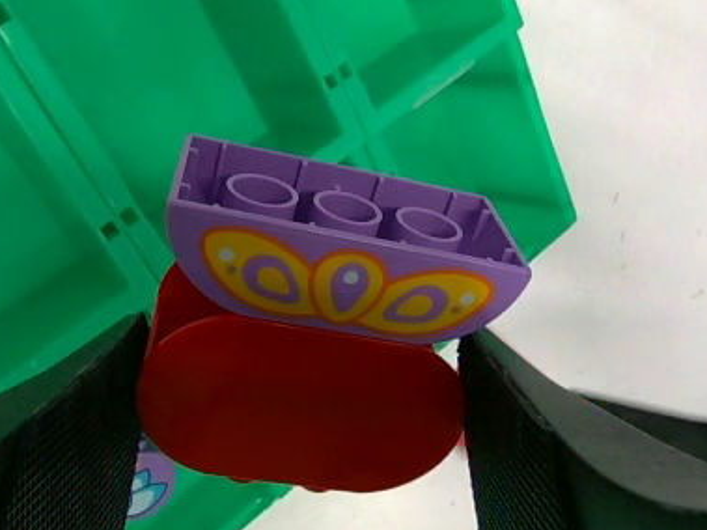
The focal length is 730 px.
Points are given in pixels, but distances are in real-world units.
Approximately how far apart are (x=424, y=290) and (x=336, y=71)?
0.777ft

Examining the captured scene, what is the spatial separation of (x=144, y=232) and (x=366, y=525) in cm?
31.5

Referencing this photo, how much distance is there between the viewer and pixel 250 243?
0.360 feet

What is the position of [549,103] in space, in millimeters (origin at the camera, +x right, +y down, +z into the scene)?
(146, -121, 545)

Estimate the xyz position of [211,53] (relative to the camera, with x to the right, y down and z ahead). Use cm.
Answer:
(-7.5, -11.1, 37.9)

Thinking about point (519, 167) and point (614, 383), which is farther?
point (614, 383)

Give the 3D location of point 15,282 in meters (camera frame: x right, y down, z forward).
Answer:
(-0.161, 0.008, 0.344)

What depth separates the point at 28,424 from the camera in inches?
3.50

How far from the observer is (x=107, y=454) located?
11.6cm

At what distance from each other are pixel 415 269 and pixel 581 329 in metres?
0.544

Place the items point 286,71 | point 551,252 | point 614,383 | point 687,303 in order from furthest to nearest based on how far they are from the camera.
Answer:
point 687,303 → point 614,383 → point 551,252 → point 286,71

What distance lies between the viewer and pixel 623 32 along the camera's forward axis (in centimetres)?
57.8

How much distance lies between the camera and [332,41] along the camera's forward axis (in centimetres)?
33.3

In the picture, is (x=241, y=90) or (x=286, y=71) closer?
(x=286, y=71)

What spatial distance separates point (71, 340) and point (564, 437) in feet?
0.798

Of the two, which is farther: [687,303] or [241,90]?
[687,303]

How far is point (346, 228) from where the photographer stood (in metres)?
0.113

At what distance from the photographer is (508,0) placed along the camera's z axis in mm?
386

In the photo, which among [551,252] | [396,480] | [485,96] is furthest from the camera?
[551,252]

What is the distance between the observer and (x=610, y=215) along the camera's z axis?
616mm

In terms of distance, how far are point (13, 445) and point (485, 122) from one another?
411 millimetres

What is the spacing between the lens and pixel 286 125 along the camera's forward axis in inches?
15.11

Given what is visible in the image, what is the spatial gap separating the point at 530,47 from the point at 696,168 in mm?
255
